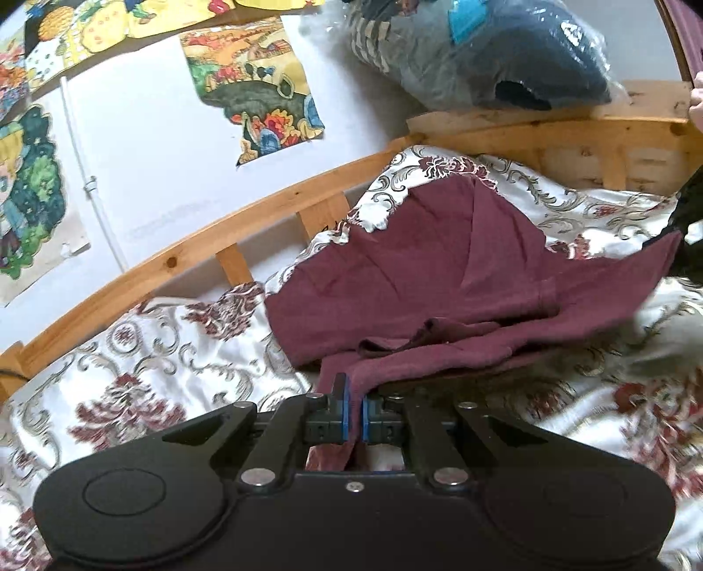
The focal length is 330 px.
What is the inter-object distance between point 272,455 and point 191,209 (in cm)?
65.7

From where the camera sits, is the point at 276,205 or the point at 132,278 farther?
the point at 276,205

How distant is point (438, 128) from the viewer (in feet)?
2.384

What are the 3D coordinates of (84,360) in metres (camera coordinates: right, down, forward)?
(-0.409, 0.086, 0.366)

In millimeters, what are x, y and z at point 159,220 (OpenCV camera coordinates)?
(-394, -165, 563)

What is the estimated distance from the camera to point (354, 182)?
0.712 meters

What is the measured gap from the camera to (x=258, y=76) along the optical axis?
0.597 metres

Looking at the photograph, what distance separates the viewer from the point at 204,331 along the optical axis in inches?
20.28

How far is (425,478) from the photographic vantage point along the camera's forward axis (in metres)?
0.059

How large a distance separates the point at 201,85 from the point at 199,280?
427 millimetres

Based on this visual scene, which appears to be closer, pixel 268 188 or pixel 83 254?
pixel 83 254

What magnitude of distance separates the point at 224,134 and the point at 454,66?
0.492 meters

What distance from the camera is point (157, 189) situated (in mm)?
548

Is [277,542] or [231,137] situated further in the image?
[231,137]

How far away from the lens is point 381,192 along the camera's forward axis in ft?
2.128

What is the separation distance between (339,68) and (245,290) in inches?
24.29

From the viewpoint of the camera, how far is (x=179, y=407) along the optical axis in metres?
0.377

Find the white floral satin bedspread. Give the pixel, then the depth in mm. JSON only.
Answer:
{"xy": [167, 351], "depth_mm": 461}
